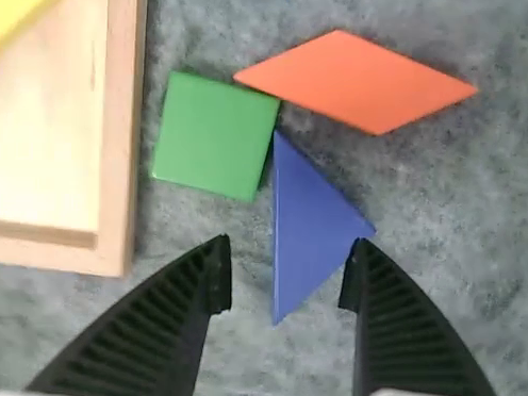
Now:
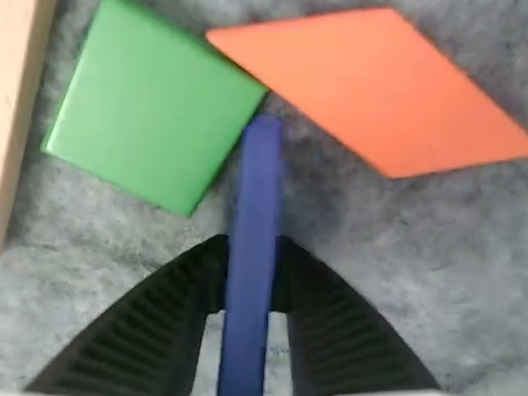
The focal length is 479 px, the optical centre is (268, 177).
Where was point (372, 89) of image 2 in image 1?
[343, 81]
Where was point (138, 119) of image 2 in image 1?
[205, 141]
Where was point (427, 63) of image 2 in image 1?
[372, 55]
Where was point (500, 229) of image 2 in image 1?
[473, 157]
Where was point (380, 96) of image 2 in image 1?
[350, 83]
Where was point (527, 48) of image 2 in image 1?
[438, 29]
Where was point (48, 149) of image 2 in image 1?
[154, 176]
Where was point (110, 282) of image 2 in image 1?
hidden
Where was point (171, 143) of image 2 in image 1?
[228, 151]
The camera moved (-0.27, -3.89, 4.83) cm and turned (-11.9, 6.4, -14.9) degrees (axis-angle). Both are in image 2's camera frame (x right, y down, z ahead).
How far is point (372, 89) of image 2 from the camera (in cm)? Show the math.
Match in image 1: (343, 81)
Lens distortion: small
Without the rotation = (343, 81) rotated by (11.9, -6.4, 14.9) degrees = (329, -8)
Disparity in y = -8 - 89 = -97 px
Pixels from centre = -8 - 177 = -185 px
Depth = (focal length · move down - pixels from centre · move ahead) / disparity = (479 · (-3.89) - (-185) · 4.83) / (-97) = (-1863.31 - (-893.55)) / (-97) = -969.76 / (-97) = 10.0 cm
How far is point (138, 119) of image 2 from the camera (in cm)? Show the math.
Match in image 1: (205, 141)
Lens distortion: small
Without the rotation = (205, 141) rotated by (11.9, -6.4, 14.9) degrees = (172, 14)
Disparity in y = 14 - 119 = -105 px
Pixels from centre = 14 - 177 = -163 px
Depth = (focal length · move down - pixels from centre · move ahead) / disparity = (479 · (-3.89) - (-163) · 4.83) / (-105) = (-1863.31 - (-787.29)) / (-105) = -1076.02 / (-105) = 10.2 cm
